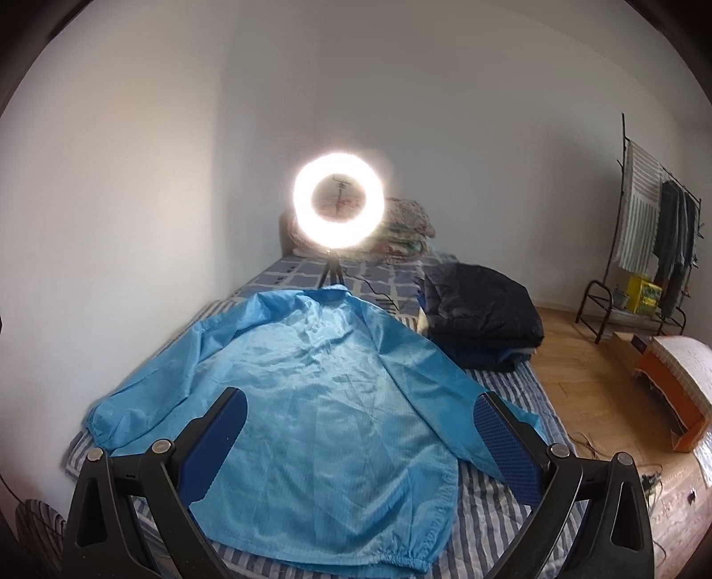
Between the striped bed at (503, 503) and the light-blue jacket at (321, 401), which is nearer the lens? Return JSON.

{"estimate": "striped bed"}

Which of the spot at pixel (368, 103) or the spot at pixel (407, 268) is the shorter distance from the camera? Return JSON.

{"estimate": "spot at pixel (407, 268)"}

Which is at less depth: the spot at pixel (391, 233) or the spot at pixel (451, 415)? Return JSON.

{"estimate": "spot at pixel (451, 415)"}

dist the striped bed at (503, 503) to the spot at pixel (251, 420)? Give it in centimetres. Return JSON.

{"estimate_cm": 46.1}

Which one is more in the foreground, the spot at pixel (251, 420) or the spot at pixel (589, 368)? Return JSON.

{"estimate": "spot at pixel (251, 420)"}

